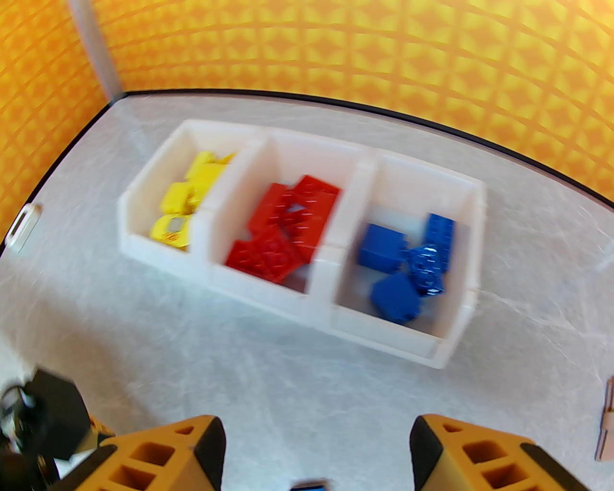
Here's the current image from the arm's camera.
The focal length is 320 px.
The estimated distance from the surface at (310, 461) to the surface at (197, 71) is 654 mm.
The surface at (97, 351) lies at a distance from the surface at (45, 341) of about 113 mm.
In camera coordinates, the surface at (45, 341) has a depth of 308 mm.
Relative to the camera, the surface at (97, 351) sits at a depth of 302 mm.
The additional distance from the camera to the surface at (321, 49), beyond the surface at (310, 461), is 171 mm.
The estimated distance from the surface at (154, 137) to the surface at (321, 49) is 315 mm.
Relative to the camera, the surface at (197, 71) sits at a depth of 515 mm.
